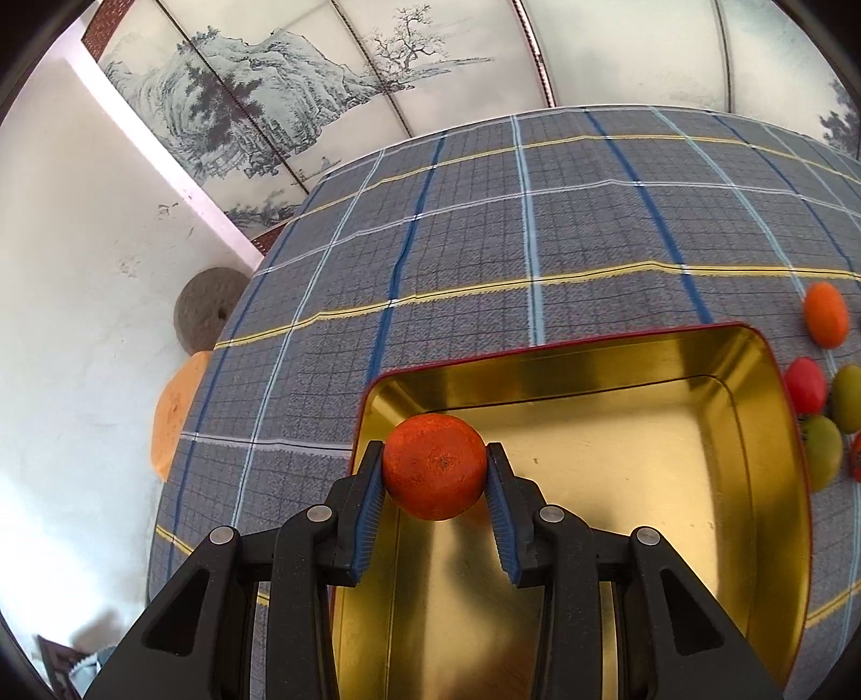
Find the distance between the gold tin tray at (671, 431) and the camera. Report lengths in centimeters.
12.3
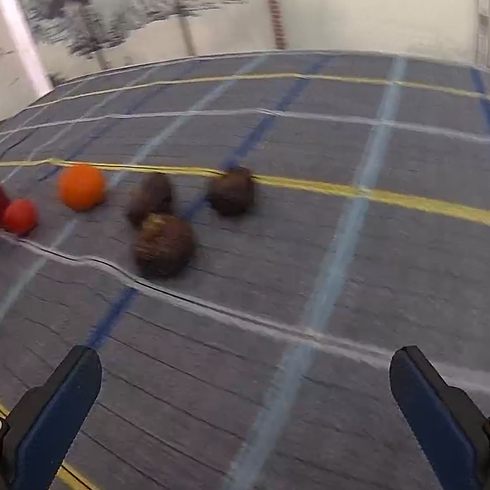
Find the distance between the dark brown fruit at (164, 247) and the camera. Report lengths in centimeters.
19.6
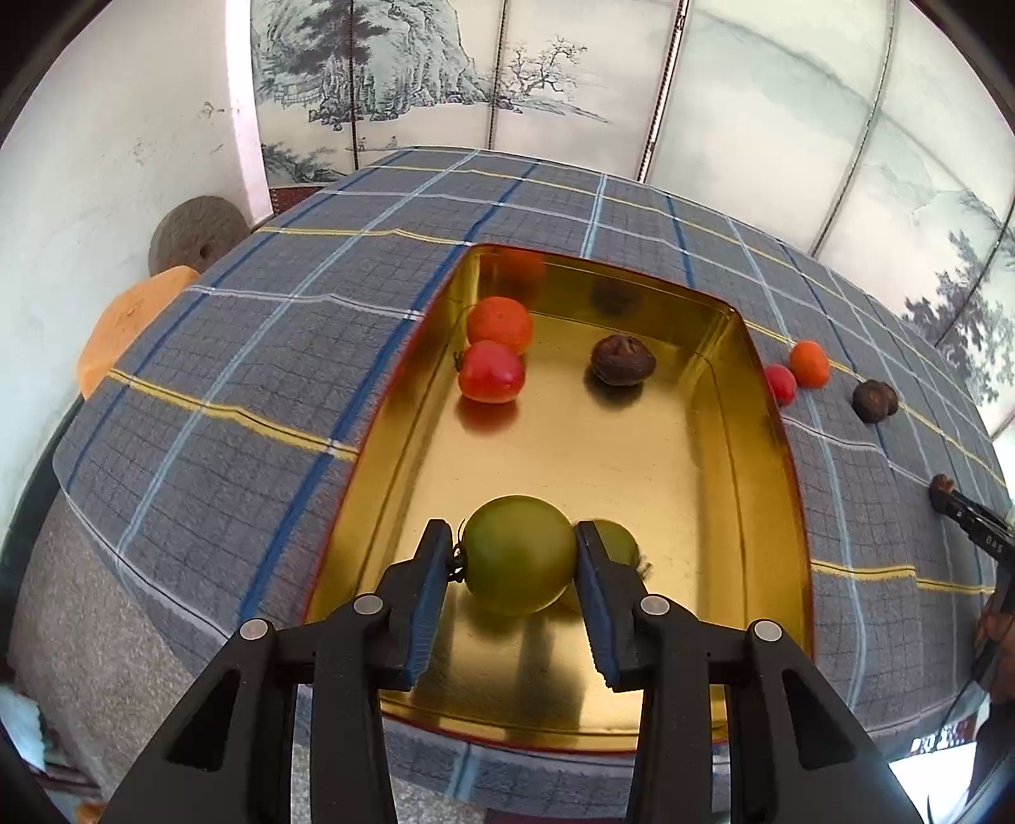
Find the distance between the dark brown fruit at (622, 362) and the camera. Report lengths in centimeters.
20.8
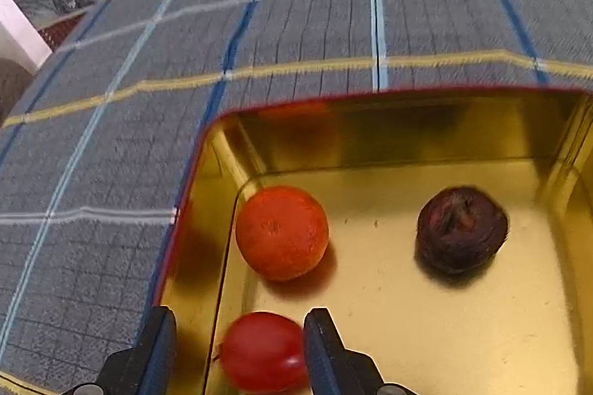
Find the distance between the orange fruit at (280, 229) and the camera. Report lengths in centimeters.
14.9
